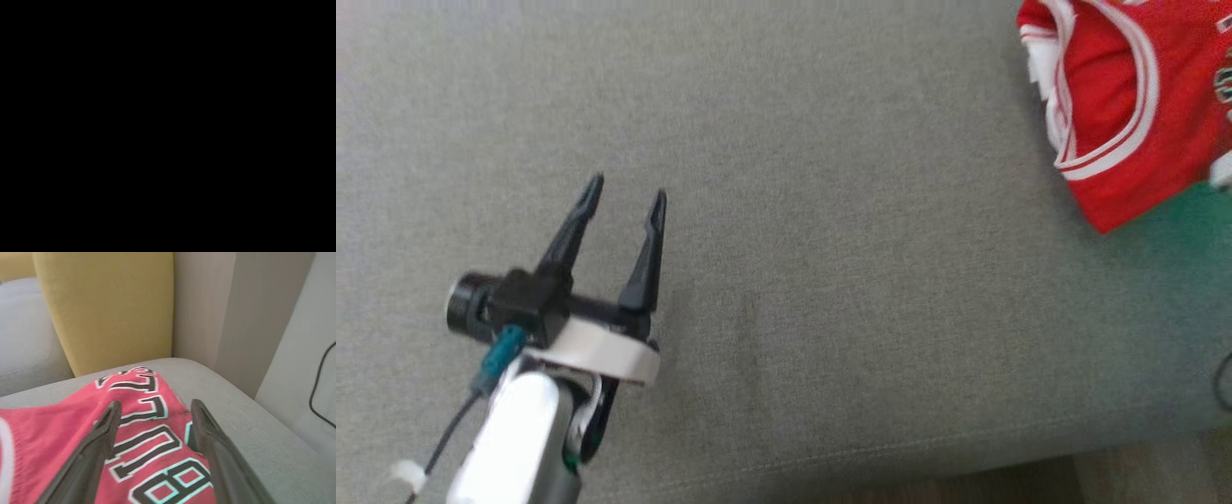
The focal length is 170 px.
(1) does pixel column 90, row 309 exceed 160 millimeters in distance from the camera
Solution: Yes.
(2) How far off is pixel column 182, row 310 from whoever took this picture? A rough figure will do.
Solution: Close to 496 millimeters.
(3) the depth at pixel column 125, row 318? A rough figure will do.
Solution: Close to 422 millimeters.
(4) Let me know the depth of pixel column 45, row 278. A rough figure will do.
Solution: Looks like 343 millimeters.
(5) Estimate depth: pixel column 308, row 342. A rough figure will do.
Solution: Looks like 438 millimeters.
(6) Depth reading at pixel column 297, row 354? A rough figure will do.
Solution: That's 465 millimeters.
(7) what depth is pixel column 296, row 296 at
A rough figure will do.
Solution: 438 millimeters, roughly.
